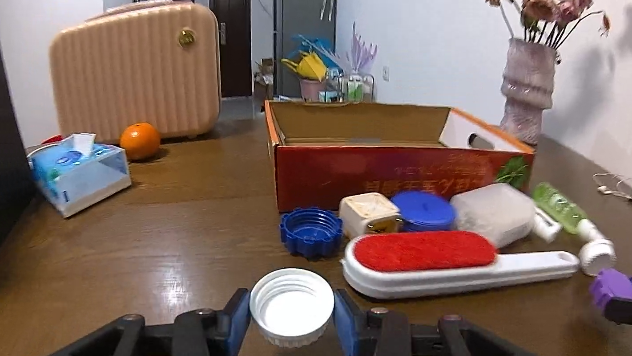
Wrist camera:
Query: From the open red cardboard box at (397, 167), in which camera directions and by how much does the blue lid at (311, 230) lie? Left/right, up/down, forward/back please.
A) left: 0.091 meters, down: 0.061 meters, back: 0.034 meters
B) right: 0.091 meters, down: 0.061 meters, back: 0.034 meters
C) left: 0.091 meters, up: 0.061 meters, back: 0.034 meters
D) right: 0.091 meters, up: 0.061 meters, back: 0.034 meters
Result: A
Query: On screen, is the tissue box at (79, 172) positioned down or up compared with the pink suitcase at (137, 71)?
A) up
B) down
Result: B
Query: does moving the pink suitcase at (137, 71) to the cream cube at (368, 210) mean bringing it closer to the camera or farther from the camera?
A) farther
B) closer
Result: B
